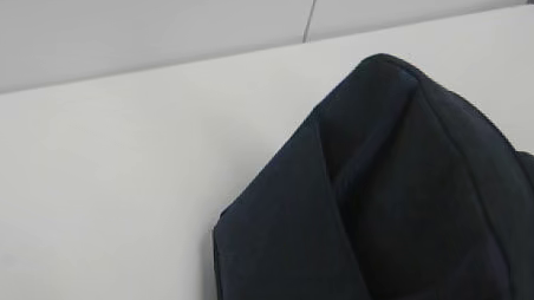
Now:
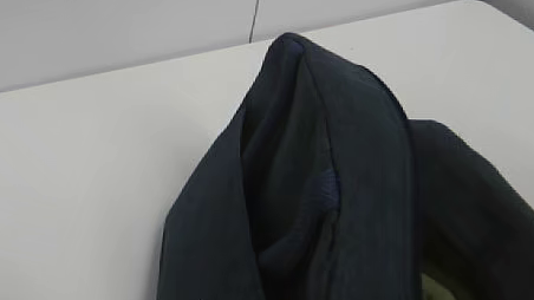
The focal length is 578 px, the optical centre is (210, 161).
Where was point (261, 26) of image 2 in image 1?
[317, 26]
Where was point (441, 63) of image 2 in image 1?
[500, 74]
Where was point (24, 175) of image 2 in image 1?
[76, 172]
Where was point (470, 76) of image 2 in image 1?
[531, 89]
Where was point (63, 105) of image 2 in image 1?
[115, 102]
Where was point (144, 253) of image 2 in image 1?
[192, 260]
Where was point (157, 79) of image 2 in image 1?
[209, 79]
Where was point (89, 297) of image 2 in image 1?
out of view
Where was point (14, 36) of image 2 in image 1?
[71, 29]
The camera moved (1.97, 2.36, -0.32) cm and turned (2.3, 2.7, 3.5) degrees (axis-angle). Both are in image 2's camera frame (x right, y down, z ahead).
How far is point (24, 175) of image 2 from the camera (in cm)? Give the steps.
Match in image 1: (76, 172)
Lens distortion: small
Without the rotation = (76, 172) rotated by (-2.3, -2.7, -3.5) degrees = (48, 205)
Disparity in y = 205 - 175 = 30 px
Pixels from centre = 205 - 161 = 44 px
Depth = (focal length × move down - pixels from centre × move ahead) / disparity = (578 × 2.36 - 44 × (-0.32)) / 30 = (1364.08 - (-14.08)) / 30 = 1378.16 / 30 = 45.9 cm
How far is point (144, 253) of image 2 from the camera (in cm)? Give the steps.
Match in image 1: (192, 260)
Lens distortion: small
Without the rotation = (192, 260) rotated by (-2.3, -2.7, -3.5) degrees = (171, 286)
Disparity in y = 286 - 253 = 33 px
Pixels from centre = 286 - 161 = 125 px
Depth = (focal length × move down - pixels from centre × move ahead) / disparity = (578 × 2.36 - 125 × (-0.32)) / 33 = (1364.08 - (-40)) / 33 = 1404.08 / 33 = 42.5 cm
